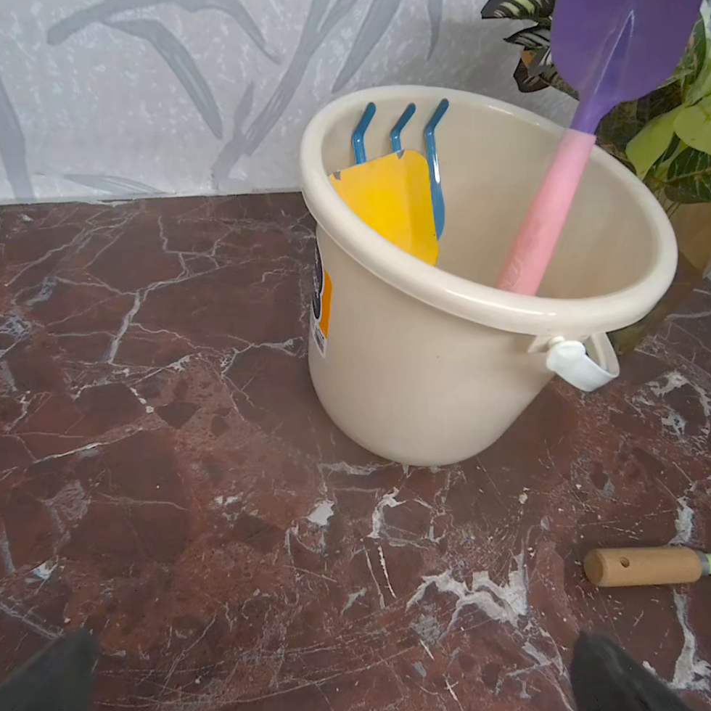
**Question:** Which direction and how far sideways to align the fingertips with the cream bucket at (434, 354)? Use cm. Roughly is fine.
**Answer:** right 6

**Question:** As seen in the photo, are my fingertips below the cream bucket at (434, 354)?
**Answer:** yes

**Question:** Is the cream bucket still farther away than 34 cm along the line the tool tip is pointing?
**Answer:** no

